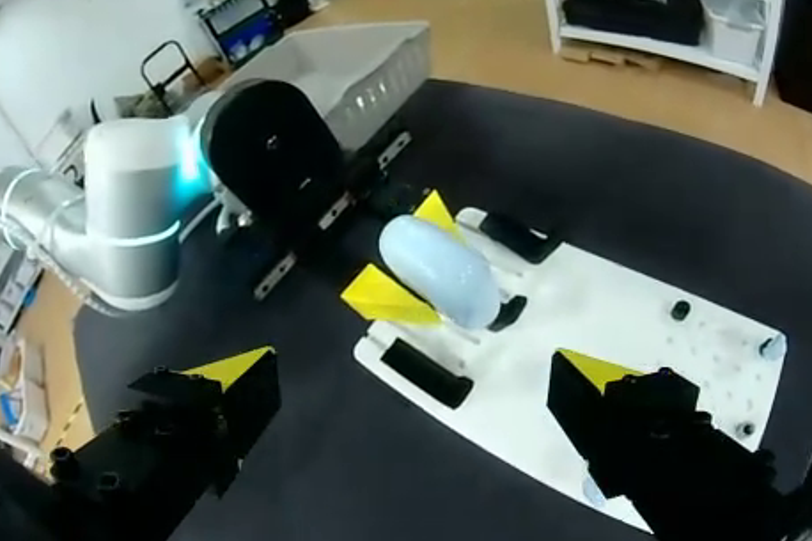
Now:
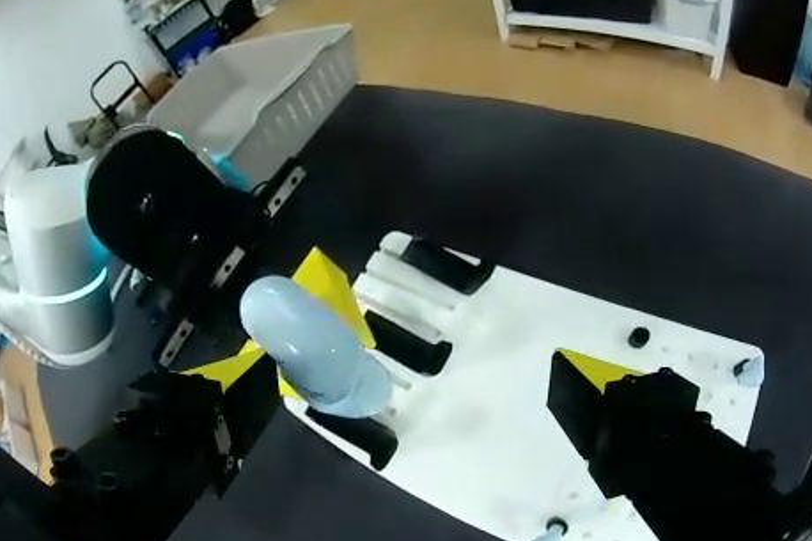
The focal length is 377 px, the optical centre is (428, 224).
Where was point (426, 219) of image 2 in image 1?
[498, 198]
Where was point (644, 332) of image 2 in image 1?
[686, 306]
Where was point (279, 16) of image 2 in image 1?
[334, 11]
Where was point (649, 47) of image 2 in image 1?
[696, 69]
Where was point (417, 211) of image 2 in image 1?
[490, 192]
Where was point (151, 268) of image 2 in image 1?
[258, 207]
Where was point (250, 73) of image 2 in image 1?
[319, 60]
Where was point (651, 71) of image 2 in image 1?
[697, 93]
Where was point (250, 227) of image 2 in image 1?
[363, 177]
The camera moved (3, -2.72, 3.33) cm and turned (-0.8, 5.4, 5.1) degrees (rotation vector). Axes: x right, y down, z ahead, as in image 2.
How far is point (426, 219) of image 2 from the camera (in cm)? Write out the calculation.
In image 1: (498, 198)
Lens distortion: small
Corrected for the turn = (498, 198) rotated by (0.8, -5.4, -5.1) degrees = (459, 189)
Disparity in x = 459 - 426 = 33 px
Pixels from centre = 459 - 428 = 31 px
Depth = (focal length * move right - pixels from centre * move ahead) / disparity = (377 * 3 - 31 * 3.33) / 33 = (1131 - 103.23) / 33 = 1027.77 / 33 = 31.1 cm
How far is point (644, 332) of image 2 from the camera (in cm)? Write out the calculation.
In image 1: (686, 306)
Lens distortion: too large to triangulate
Depth by eye: about 18.9 cm
